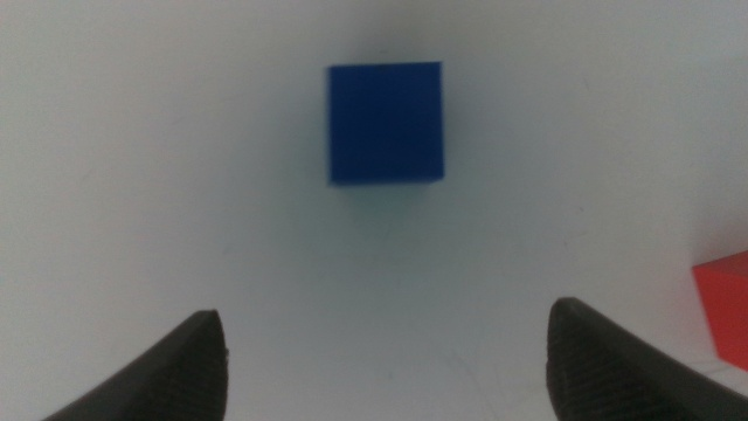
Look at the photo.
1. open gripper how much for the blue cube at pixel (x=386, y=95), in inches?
1.9 inches
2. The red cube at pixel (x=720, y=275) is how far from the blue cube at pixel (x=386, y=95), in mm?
187 millimetres
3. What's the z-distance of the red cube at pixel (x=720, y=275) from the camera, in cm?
26.1 centimetres
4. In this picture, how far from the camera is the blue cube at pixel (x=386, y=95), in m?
0.233 metres
